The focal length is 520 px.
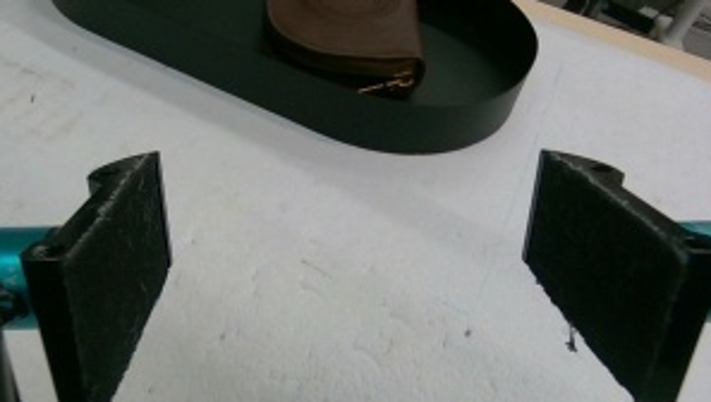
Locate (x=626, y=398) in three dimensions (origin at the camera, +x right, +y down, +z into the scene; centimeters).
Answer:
(9.2, 6.8, 18.5)

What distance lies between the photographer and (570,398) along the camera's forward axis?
0.181 m

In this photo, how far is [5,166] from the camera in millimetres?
201

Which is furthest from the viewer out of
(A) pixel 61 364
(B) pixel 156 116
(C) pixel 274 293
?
(B) pixel 156 116

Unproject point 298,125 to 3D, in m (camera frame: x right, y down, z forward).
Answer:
(-0.028, -0.036, 0.251)

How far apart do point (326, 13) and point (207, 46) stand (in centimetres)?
7.2

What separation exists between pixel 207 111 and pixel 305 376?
0.139 metres

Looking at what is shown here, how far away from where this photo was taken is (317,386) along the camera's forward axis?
6.54 inches

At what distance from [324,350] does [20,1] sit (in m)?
0.267

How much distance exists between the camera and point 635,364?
3.35 inches

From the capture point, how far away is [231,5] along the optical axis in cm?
31.5

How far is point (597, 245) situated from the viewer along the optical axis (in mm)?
94

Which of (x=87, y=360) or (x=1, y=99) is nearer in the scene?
(x=87, y=360)

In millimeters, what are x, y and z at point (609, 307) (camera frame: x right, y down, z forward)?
(42, 18, 91)

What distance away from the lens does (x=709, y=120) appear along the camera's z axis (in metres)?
0.318

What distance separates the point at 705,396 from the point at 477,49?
0.701 feet

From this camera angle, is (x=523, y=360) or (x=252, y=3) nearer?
(x=523, y=360)

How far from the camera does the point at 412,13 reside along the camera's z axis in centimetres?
29.4

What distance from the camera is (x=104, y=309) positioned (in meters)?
0.078

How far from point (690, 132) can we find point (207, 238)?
0.889 ft

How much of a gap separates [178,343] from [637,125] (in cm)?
26.7

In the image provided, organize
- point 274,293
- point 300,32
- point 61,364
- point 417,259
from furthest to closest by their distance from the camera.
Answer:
1. point 300,32
2. point 417,259
3. point 274,293
4. point 61,364

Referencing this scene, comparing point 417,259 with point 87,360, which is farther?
point 417,259
